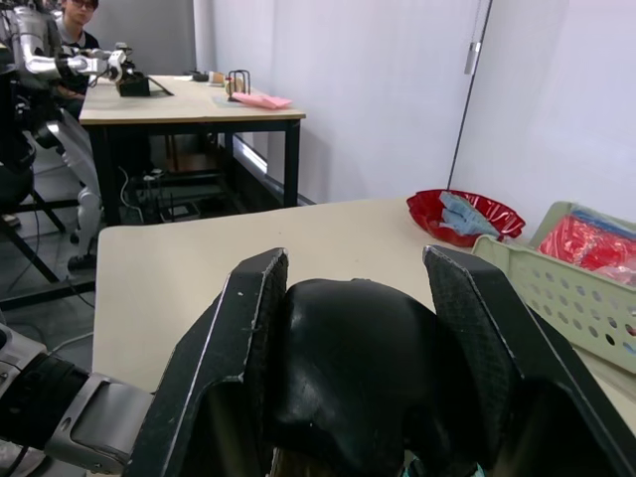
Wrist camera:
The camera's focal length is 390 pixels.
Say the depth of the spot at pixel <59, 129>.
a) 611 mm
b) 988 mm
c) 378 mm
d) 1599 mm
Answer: d
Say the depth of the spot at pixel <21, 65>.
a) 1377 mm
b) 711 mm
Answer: a
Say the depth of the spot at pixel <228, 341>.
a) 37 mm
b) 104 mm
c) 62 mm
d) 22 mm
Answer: c
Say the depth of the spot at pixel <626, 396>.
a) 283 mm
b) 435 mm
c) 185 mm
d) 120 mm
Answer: b
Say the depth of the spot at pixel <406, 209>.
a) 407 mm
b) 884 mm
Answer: b
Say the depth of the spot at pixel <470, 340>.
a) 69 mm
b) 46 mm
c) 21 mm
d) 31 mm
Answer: a
